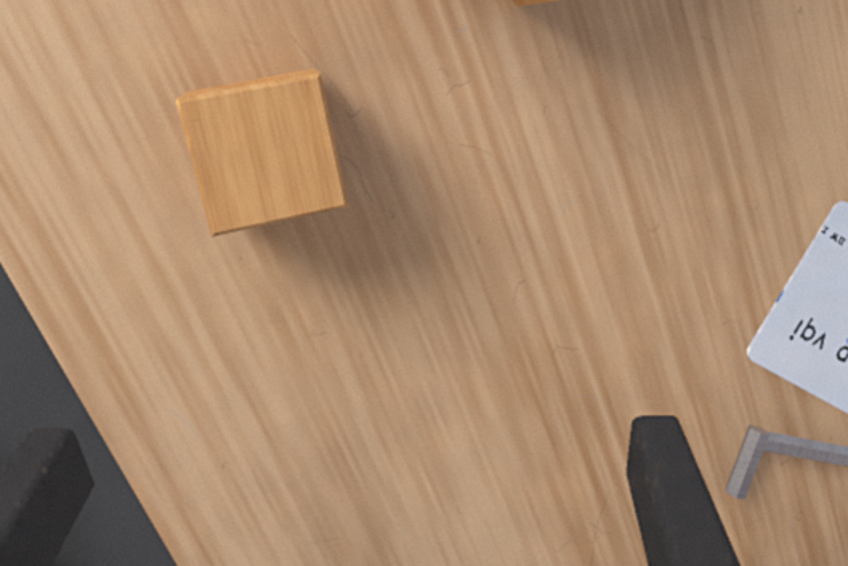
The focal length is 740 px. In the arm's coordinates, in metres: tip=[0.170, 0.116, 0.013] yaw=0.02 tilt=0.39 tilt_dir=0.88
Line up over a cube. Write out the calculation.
Cube: at (263, 151)
Spot straight below the gripper: (329, 329)
Gap right in the picture ≈ -0.012 m
Gap up in the picture ≈ 0.050 m
Picture right, in the arm's axes = (cos(yaw), sin(yaw)) = (cos(0.02), sin(0.02)) = (1.000, 0.020)
Picture up, in the arm's axes = (-sin(yaw), cos(yaw)) = (-0.020, 1.000)
Move = gap right × picture right + gap up × picture up = -0.012 × (1.000, 0.020) + 0.050 × (-0.020, 1.000) = (-0.013, 0.050) m
Target = tip + move = (0.170, 0.116) + (-0.013, 0.050) = (0.157, 0.166) m
Distance to move = √((-0.013)² + 0.050²) = 0.052 m
Lined up already (within 0.02 m)? 0.052 ≥ 0.02, so no
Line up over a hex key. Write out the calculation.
Hex key: at (799, 449)
Spot straight below the gripper: (329, 329)
Gap right in the picture ≈ 0.137 m
Gap up in the picture ≈ -0.054 m
Picture right, in the arm's axes = (cos(yaw), sin(yaw)) = (cos(0.02), sin(0.02)) = (1.000, 0.020)
Picture up, in the arm's axes = (-sin(yaw), cos(yaw)) = (-0.020, 1.000)
Move = gap right × picture right + gap up × picture up = 0.137 × (1.000, 0.020) + (-0.054) × (-0.020, 1.000) = (0.138, -0.051) m
Target = tip + move = (0.170, 0.116) + (0.138, -0.051) = (0.308, 0.065) m
Distance to move = √(0.138² + (-0.051)²) = 0.147 m
Lined up already (within 0.02 m)? 0.147 ≥ 0.02, so no
